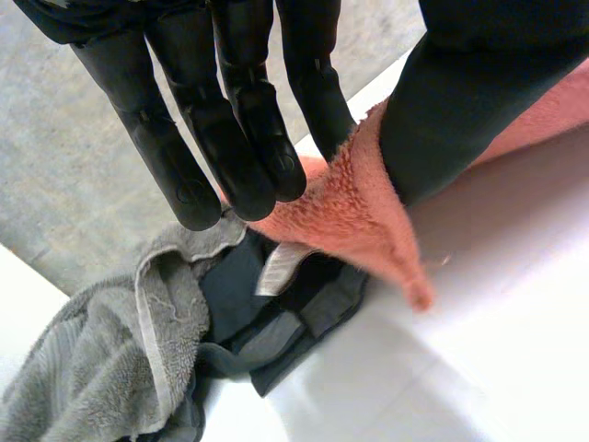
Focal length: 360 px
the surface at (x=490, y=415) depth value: 15.5 centimetres
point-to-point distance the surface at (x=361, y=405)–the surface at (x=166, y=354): 12.4 centimetres
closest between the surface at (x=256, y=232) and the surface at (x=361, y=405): the surface at (x=361, y=405)
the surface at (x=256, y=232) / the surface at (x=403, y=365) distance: 17.3 centimetres
